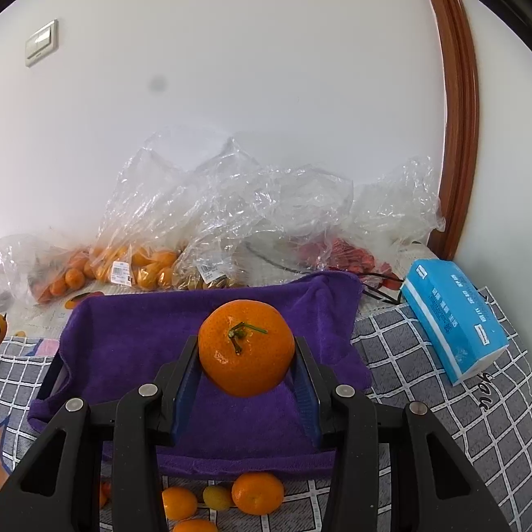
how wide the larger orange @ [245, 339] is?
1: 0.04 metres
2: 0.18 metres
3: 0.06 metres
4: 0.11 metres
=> 1
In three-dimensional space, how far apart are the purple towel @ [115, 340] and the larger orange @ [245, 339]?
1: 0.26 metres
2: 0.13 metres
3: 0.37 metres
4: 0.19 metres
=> 1
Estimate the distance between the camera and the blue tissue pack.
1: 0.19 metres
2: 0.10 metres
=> 1
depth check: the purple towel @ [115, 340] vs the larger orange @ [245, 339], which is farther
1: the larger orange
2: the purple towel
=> 2
